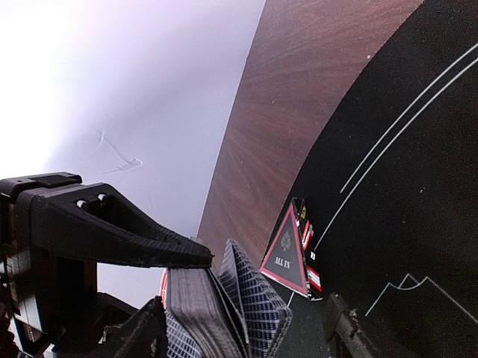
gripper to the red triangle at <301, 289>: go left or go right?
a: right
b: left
a

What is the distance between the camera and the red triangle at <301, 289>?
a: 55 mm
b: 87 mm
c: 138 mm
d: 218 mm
c

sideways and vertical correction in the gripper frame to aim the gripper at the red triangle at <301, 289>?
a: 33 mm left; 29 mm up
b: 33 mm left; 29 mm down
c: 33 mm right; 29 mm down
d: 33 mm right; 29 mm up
c

